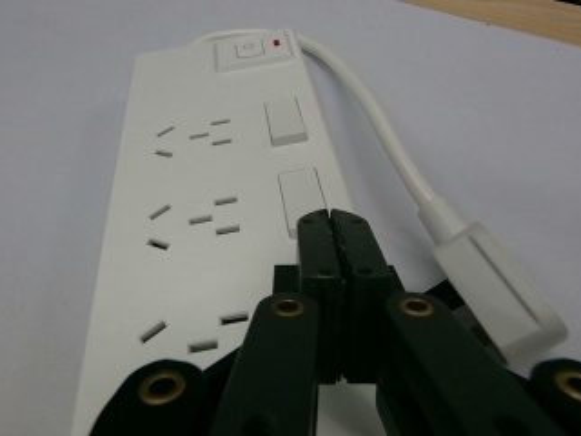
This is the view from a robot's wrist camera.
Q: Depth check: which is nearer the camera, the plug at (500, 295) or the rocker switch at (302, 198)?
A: the plug
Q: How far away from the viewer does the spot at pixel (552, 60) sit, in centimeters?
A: 20.8 cm
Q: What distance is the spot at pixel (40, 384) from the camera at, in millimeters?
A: 129 mm
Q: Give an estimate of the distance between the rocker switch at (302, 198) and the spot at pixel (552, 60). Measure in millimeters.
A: 174 mm
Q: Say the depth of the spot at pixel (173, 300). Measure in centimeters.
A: 11.5 cm
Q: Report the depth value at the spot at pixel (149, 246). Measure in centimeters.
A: 12.9 cm
